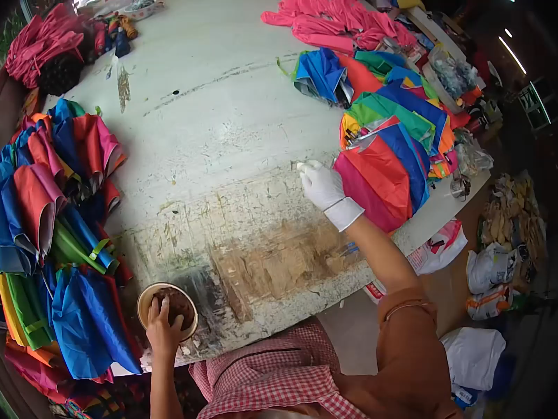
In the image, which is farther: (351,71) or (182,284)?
(351,71)

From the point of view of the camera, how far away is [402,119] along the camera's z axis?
0.551 meters

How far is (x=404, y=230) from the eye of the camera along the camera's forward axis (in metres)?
0.649

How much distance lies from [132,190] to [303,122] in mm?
547

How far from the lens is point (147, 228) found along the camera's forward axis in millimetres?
477

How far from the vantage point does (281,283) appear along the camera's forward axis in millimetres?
528

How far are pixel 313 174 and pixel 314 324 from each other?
0.441 m

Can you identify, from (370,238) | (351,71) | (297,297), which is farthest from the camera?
(351,71)

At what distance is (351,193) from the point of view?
0.605 metres

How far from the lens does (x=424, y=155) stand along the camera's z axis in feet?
1.857

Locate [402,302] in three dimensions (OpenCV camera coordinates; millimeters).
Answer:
(195, 142, 270)

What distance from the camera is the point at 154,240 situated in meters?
0.477

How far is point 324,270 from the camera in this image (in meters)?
0.561

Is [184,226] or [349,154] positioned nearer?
[184,226]

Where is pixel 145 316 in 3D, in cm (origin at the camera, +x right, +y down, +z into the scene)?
(-30.7, 24.6, 37.9)

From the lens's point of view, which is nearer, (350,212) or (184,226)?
(350,212)

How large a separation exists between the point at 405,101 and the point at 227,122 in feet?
1.973

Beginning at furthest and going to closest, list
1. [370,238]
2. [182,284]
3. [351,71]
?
[351,71] > [182,284] > [370,238]

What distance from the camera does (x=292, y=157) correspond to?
1.970 feet

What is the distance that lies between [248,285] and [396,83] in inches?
36.59

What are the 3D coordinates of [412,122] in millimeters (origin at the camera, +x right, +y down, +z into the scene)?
(426, -276, 542)

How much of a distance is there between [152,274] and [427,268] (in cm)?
159.3

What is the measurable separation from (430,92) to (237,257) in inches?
44.35
